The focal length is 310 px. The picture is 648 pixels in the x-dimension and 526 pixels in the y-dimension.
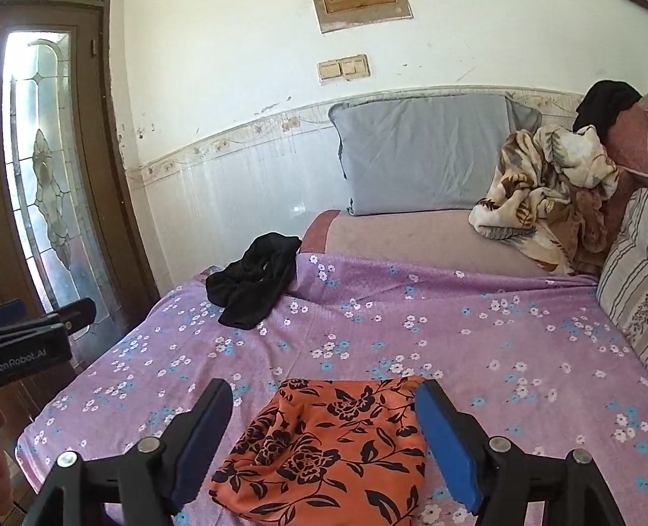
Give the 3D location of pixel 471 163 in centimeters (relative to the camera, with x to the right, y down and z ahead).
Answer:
(43.1, -30.4, 80.4)

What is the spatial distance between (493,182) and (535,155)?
0.160 m

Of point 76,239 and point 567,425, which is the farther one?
point 76,239

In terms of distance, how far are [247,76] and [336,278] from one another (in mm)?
859

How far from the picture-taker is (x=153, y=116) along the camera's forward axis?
3.811 ft

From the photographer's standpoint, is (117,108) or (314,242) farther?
(117,108)

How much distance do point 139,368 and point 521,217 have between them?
1.034m

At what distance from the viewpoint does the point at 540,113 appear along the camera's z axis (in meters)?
0.732

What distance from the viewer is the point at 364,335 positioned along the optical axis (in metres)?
0.661

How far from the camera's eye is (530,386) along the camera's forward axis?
0.401 metres

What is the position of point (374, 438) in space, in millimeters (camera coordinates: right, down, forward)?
(63, 212, 329)

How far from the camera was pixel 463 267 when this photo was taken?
719 millimetres

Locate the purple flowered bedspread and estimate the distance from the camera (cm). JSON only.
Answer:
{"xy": [491, 346], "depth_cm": 52.8}

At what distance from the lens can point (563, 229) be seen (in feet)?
2.065

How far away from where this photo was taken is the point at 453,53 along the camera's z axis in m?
0.804

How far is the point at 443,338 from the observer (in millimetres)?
591

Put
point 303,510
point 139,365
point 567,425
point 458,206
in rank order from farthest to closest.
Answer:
point 458,206 > point 139,365 > point 567,425 > point 303,510

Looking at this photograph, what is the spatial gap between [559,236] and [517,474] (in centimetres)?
82.9
